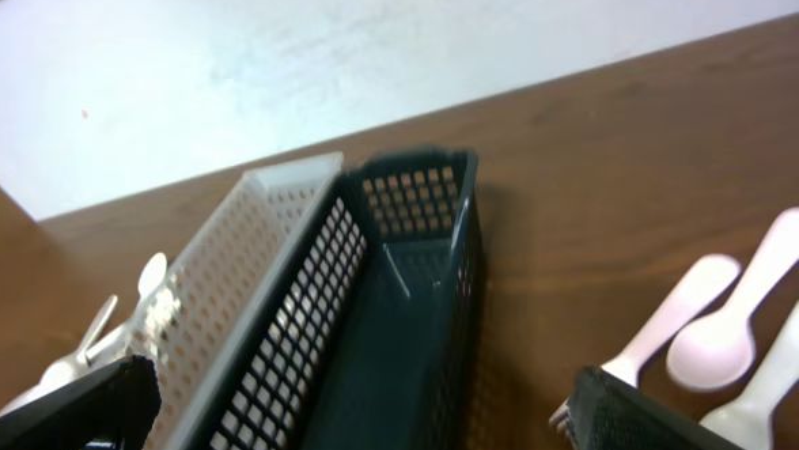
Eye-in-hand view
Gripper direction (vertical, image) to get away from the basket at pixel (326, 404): up.
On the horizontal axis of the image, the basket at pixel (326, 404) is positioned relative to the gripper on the left.
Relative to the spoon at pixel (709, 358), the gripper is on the left.
